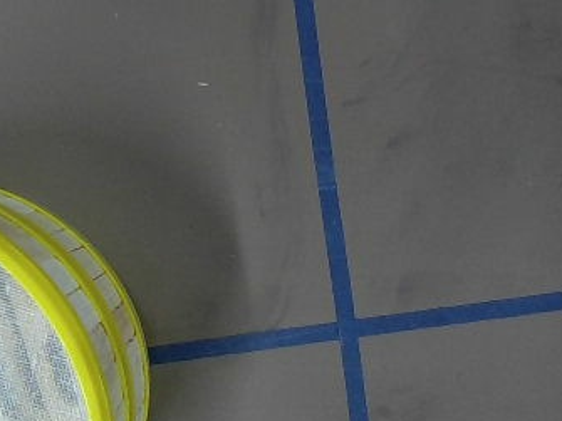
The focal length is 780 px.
How far does the camera sit from the surface at (150, 294)?
[a] 197.4 centimeters
[b] 41.2 centimeters
[c] 90.2 centimeters
[b] 41.2 centimeters
depth of the surface at (277, 64)
[a] 71.1 centimeters
[b] 41.1 centimeters
[b] 41.1 centimeters
How far does the surface at (108, 71) sit from the surface at (109, 265)?
[a] 10.4 centimeters
[b] 18.1 centimeters
[a] 10.4 centimeters
What distance separates the surface at (108, 71) from the camera?
[a] 9.5 centimeters
[b] 4.6 centimeters
[c] 40.6 centimeters
[d] 19.7 centimeters
[c] 40.6 centimeters
Checking: how far is the surface at (212, 180) from my camera right now?
[a] 12.5 centimeters
[b] 22.7 centimeters
[c] 41.2 centimeters
[d] 6.9 centimeters
[c] 41.2 centimeters
Camera distance of the surface at (109, 265)?
[a] 72.6 centimeters
[b] 41.0 centimeters
[c] 23.2 centimeters
[b] 41.0 centimeters
Compute the depth of the surface at (336, 376) in camera coordinates.
[a] 42.0 centimeters
[b] 12.1 centimeters
[c] 18.4 centimeters
[d] 27.8 centimeters
[a] 42.0 centimeters
What is the Euclidean distance between the surface at (277, 64) and the surface at (336, 376)?
[a] 9.0 centimeters
[b] 17.0 centimeters
[c] 4.7 centimeters
[b] 17.0 centimeters
